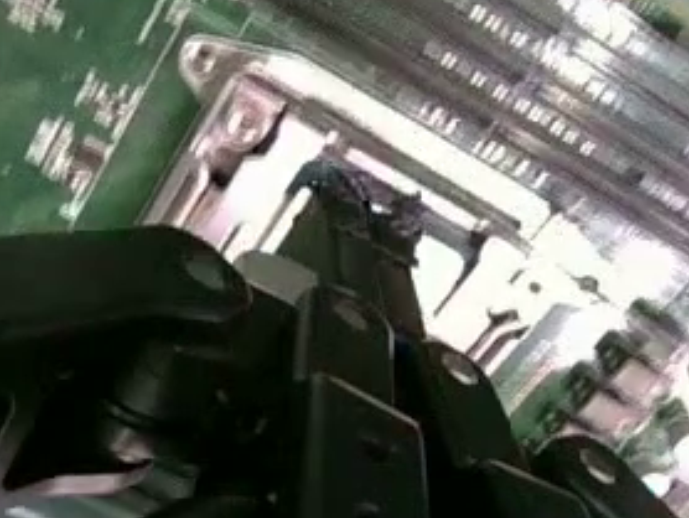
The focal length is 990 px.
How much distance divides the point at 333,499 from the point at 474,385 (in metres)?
0.047

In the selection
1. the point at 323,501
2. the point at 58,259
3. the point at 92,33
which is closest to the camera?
the point at 323,501

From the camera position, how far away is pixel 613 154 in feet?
0.656

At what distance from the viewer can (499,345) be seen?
0.713 feet

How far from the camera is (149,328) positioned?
104 millimetres

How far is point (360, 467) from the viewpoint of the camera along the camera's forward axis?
8.7cm

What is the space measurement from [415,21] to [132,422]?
0.106 metres

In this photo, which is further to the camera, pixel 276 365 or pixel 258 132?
pixel 258 132

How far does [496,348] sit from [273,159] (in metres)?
0.066

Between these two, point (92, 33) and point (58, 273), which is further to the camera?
point (92, 33)

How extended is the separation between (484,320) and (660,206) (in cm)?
4.2

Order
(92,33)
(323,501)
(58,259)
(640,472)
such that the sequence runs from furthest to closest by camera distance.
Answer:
(640,472)
(92,33)
(58,259)
(323,501)

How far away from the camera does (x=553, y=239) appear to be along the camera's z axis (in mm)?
208

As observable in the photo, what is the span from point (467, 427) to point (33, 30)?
0.395 feet

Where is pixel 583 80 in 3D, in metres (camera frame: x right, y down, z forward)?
(0.045, -0.033, 0.192)

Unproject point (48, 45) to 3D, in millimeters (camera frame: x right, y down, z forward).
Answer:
(-57, -41, 187)

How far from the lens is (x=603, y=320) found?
0.220 meters

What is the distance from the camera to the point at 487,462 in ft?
0.332

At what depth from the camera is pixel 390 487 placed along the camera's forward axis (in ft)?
0.286

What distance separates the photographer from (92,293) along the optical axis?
98 millimetres

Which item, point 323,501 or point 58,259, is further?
point 58,259

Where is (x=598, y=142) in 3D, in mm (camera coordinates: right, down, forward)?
(49, -23, 198)
